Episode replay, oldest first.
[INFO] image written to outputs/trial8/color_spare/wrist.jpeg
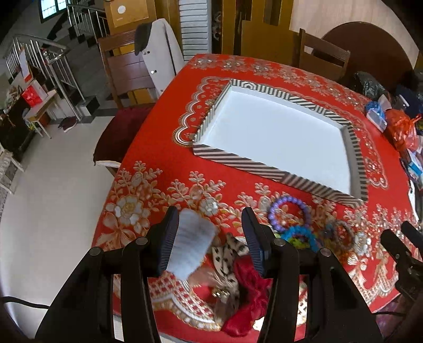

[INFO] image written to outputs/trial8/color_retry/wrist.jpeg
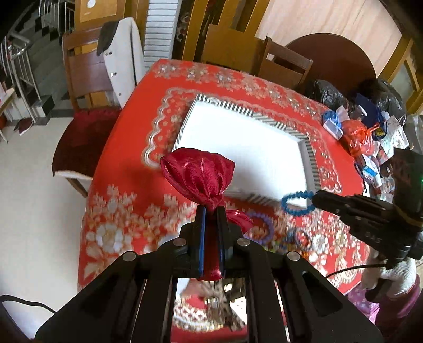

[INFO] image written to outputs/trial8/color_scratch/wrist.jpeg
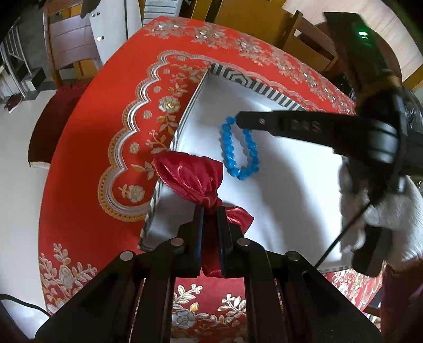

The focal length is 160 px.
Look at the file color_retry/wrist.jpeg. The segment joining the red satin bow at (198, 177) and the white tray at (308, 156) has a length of 37 centimetres.
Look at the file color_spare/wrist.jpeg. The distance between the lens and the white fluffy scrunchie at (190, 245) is 17 centimetres.
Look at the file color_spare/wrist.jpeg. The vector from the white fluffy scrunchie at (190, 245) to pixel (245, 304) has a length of 9 centimetres.
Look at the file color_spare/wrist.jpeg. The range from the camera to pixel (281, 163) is 26 centimetres.
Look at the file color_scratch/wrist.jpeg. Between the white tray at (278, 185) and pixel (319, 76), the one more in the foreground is the white tray at (278, 185).
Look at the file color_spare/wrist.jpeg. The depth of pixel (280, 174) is 22 centimetres.
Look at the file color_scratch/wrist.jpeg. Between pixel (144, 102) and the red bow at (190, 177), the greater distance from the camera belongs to pixel (144, 102).
